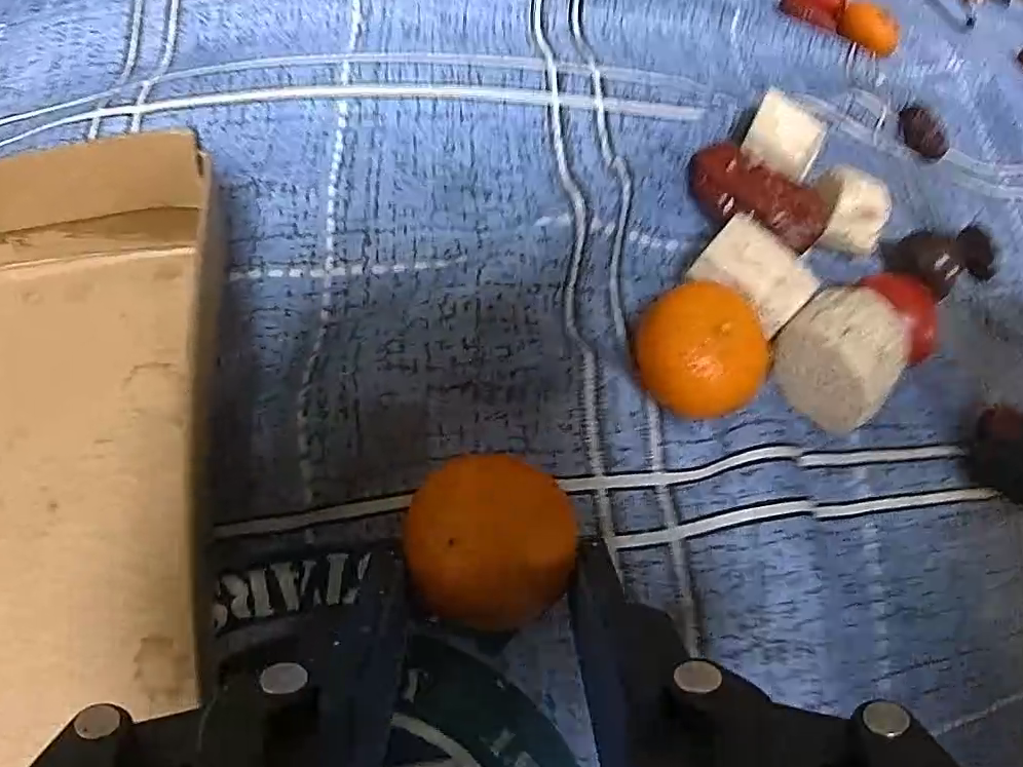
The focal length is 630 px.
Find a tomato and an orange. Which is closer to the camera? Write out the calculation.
Tomato: pixel (912, 300), depth ≈ 15.6 cm
Orange: pixel (490, 532), depth ≈ 11.0 cm
Compare the depths: 11.0 < 15.6
Closer: orange
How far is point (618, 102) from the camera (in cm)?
19.9
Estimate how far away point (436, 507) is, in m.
0.11
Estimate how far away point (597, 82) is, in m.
0.20
